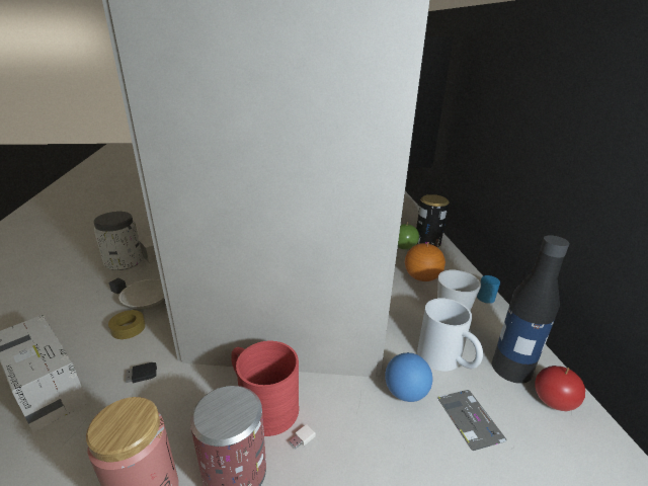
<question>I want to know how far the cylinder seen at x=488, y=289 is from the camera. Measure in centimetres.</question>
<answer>75.4 centimeters</answer>
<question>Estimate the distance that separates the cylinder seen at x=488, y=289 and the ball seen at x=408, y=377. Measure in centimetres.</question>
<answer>32.2 centimeters</answer>
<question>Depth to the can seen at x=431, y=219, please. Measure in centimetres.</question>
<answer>91.6 centimeters</answer>
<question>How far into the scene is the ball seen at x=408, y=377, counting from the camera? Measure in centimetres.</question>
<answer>52.3 centimeters</answer>
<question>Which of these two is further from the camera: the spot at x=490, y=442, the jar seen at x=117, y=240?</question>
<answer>the jar seen at x=117, y=240</answer>
